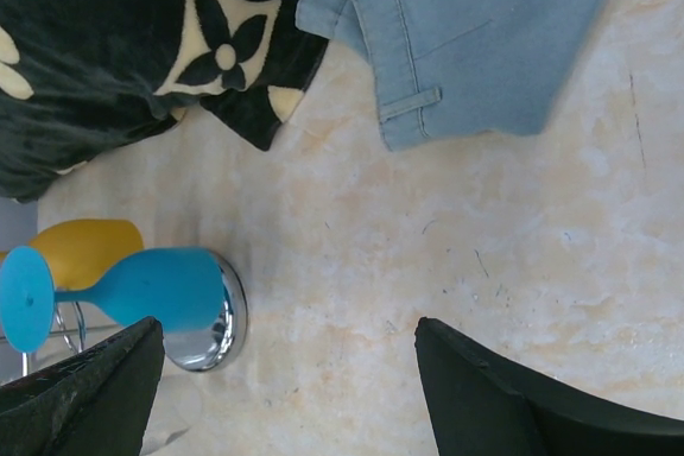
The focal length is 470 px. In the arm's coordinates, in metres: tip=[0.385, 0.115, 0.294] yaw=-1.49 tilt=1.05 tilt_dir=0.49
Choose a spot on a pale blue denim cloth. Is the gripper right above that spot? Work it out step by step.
Pale blue denim cloth: at (472, 52)
Going straight down, the gripper lands at: (487, 301)
Offset right in the picture: about -0.001 m
Offset up in the picture: about 0.194 m
Picture right, in the arm's axes = (cos(yaw), sin(yaw)) = (cos(-1.49), sin(-1.49)) = (0.081, -0.997)
Picture up, in the arm's axes = (-sin(yaw), cos(yaw)) = (0.997, 0.081)
Move = offset right * picture right + offset up * picture up = -0.001 * (0.081, -0.997) + 0.194 * (0.997, 0.081) = (0.193, 0.017) m
Target = tip + move = (0.385, 0.115) + (0.193, 0.017) = (0.578, 0.132) m
Length of the move = sqrt(0.193^2 + 0.017^2) = 0.194 m
Lined up (within 0.02 m)? 0.194 >= 0.02, so no
